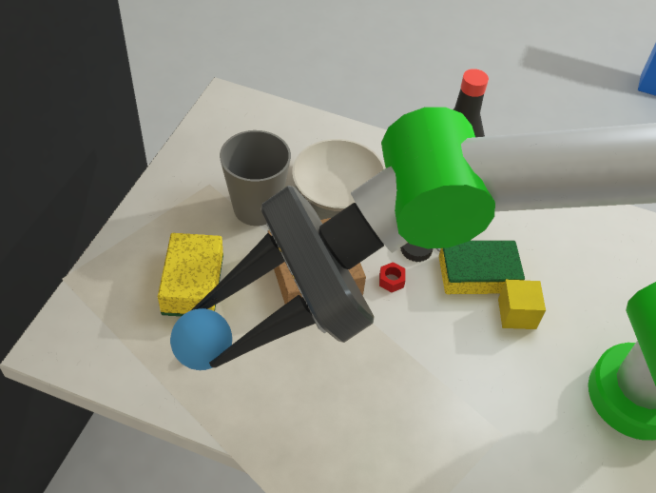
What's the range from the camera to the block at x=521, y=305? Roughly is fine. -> 38 in
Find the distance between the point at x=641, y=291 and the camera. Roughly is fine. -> 33 in
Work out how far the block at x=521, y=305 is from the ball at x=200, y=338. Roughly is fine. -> 17 in
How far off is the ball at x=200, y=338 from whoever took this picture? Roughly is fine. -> 28 in
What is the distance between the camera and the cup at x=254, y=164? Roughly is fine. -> 42 in
